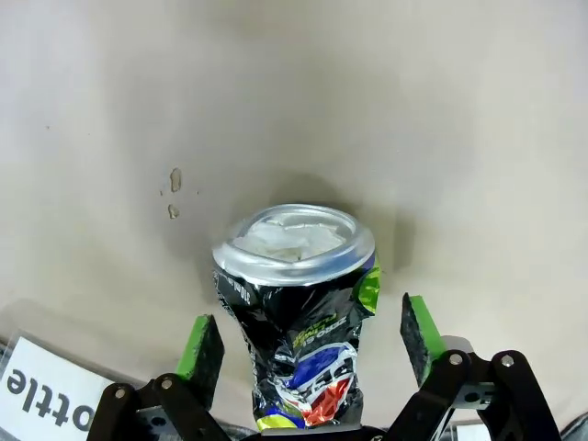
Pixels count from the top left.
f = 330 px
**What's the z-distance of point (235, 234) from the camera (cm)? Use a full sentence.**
Relative to the camera, point (235, 234) sits at a depth of 11 centimetres.

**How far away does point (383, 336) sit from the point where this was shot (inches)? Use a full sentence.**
In this image, the depth of point (383, 336) is roughly 7 inches.

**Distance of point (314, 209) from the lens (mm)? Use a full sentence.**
Point (314, 209) has a depth from the camera of 127 millimetres.

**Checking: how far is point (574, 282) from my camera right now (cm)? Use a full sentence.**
From where the picture was taken, point (574, 282) is about 17 centimetres away.

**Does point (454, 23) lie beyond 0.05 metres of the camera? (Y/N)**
Y

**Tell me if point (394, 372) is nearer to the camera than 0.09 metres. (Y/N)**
N

